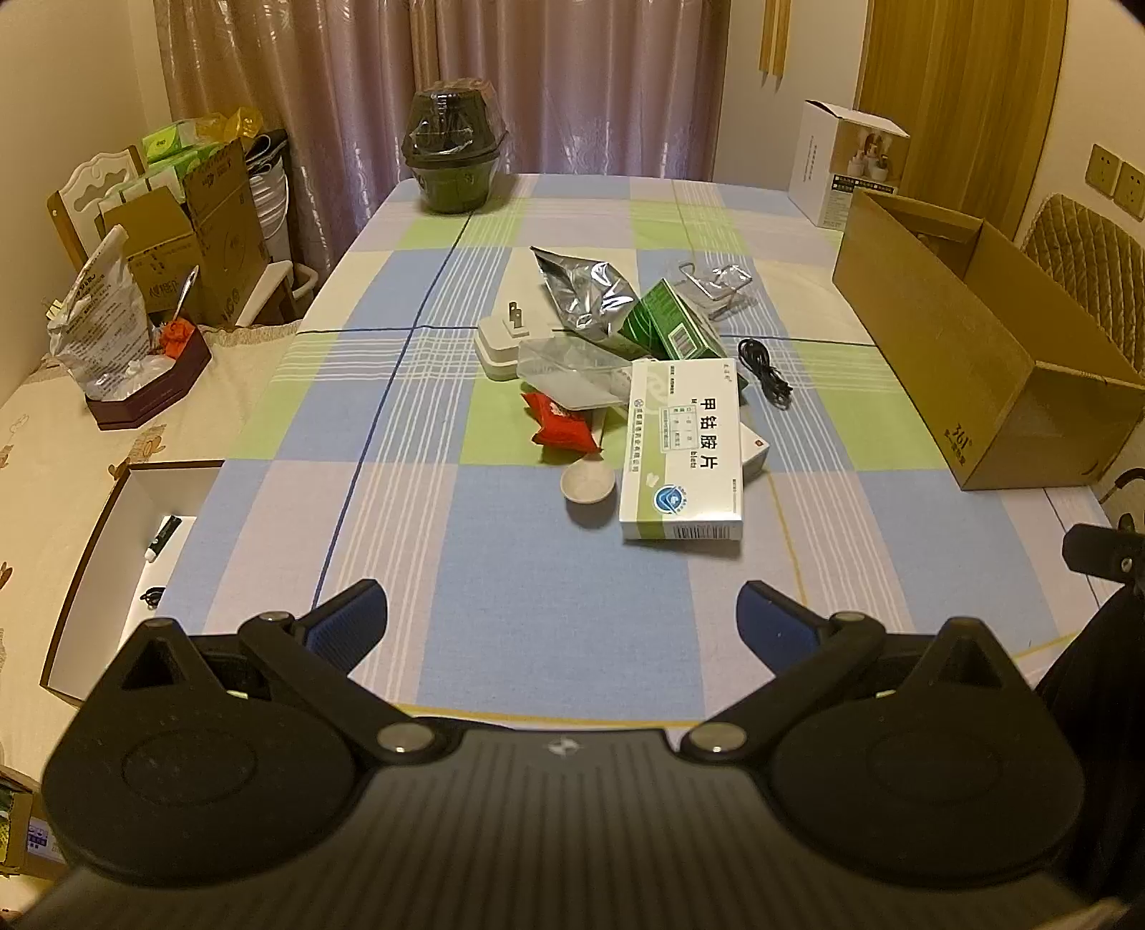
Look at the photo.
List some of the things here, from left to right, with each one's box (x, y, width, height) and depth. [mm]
1. open brown cardboard box: [102, 141, 166, 187], 1006 mm
2. green box: [142, 120, 56, 45], 920 mm
3. green box: [146, 143, 75, 40], 848 mm
4. dark green plastic container: [402, 79, 105, 134], 583 mm
5. clear plastic bag: [403, 78, 103, 90], 573 mm
6. clear plastic bag: [517, 334, 114, 77], 396 mm
7. red snack packet: [522, 392, 78, 62], 361 mm
8. white cardboard box: [620, 358, 123, 182], 310 mm
9. green box: [625, 280, 104, 81], 401 mm
10. clear plastic bag: [672, 262, 81, 57], 499 mm
11. black coiled cable: [739, 338, 53, 71], 449 mm
12. white cardboard box: [789, 101, 121, 129], 598 mm

